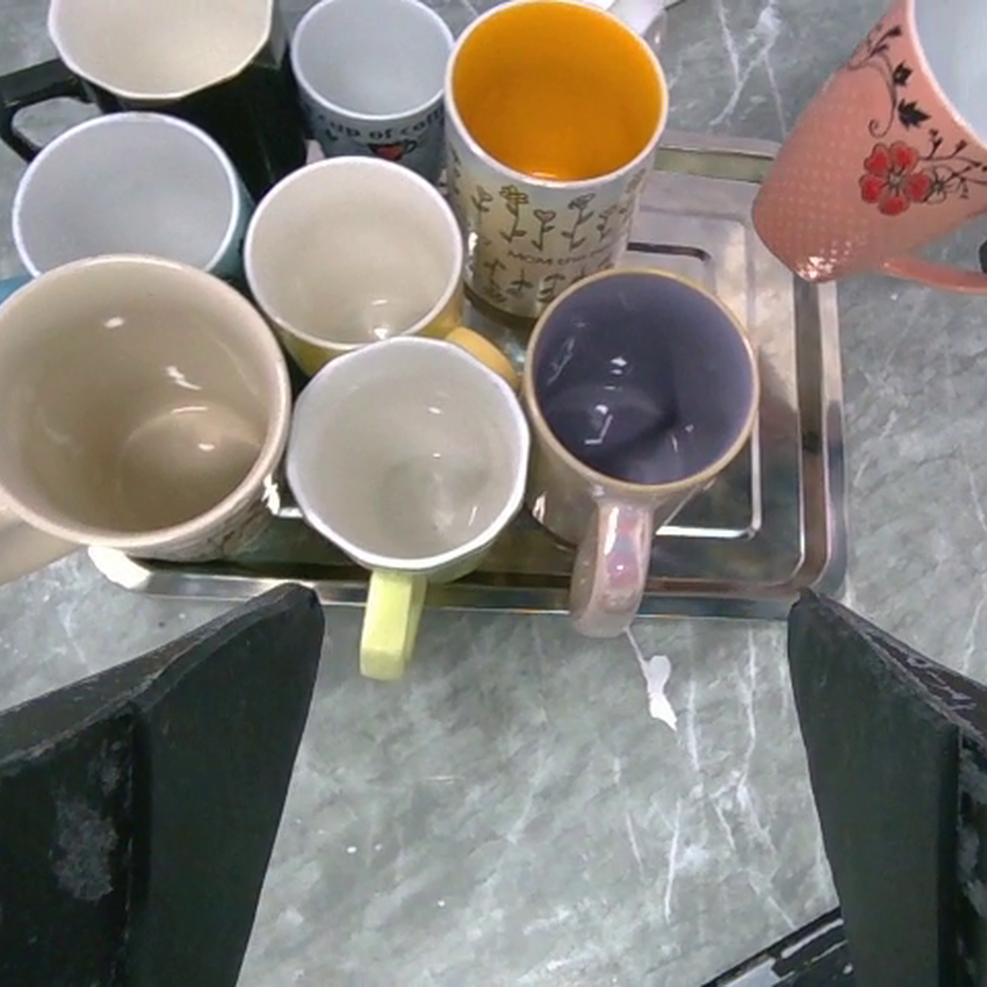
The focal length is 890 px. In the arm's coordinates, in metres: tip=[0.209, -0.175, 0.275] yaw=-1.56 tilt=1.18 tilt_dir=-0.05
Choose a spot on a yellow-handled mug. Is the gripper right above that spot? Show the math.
Yellow-handled mug: at (412, 432)
Spot straight below the gripper: (489, 704)
Error right in the image ≈ -0.039 m
Error up in the image ≈ 0.107 m
Image right, in the arm's axes = (cos(yaw), sin(yaw)) = (cos(-1.56), sin(-1.56)) = (0.011, -1.000)
Image up, in the arm's axes = (-sin(yaw), cos(yaw)) = (1.000, 0.011)
Move = error right * image right + error up * image up = -0.039 * (0.011, -1.000) + 0.107 * (1.000, 0.011) = (0.107, 0.040) m
Target = tip + move = (0.209, -0.175) + (0.107, 0.040) = (0.316, -0.135) m
Distance to move = sqrt(0.107^2 + 0.040^2) = 0.114 m
Lined up (within 0.02 m)? 0.114 >= 0.02, so no
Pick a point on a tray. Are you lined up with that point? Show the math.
Tray: at (751, 545)
Spot straight below the gripper: (489, 704)
Error right in the image ≈ 0.123 m
Error up in the image ≈ 0.078 m
Image right, in the arm's axes = (cos(yaw), sin(yaw)) = (cos(-1.56), sin(-1.56)) = (0.011, -1.000)
Image up, in the arm's axes = (-sin(yaw), cos(yaw)) = (1.000, 0.011)
Move = error right * image right + error up * image up = 0.123 * (0.011, -1.000) + 0.078 * (1.000, 0.011) = (0.079, -0.122) m
Target = tip + move = (0.209, -0.175) + (0.079, -0.122) = (0.288, -0.297) m
Distance to move = sqrt(0.079^2 + (-0.122)^2) = 0.145 m
Lined up (within 0.02 m)? 0.145 >= 0.02, so no
